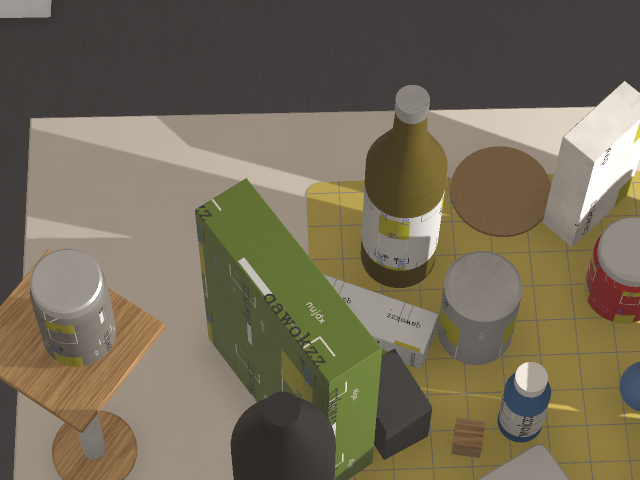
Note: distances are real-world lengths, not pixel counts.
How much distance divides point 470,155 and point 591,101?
115.8 centimetres

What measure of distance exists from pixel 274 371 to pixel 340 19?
1523 mm

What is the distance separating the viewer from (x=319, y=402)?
1.671m

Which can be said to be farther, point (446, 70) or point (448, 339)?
point (446, 70)

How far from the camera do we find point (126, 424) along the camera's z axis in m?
1.872

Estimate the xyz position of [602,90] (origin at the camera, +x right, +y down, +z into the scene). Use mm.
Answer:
(456, -241, 3137)

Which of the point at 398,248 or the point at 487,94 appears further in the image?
the point at 487,94

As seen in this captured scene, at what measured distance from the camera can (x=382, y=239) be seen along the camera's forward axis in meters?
1.864

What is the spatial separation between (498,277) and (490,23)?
1.423 metres

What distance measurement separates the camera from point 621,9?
10.527 ft

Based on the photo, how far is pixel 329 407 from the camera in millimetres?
1654

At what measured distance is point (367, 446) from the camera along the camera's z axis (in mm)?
1809

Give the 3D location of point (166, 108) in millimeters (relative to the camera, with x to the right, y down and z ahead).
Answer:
(-246, -211, 3116)

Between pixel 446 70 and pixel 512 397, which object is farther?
pixel 446 70

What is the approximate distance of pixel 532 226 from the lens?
197.5 cm

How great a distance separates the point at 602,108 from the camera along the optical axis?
1840 millimetres

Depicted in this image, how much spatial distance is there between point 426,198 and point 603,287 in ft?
0.708

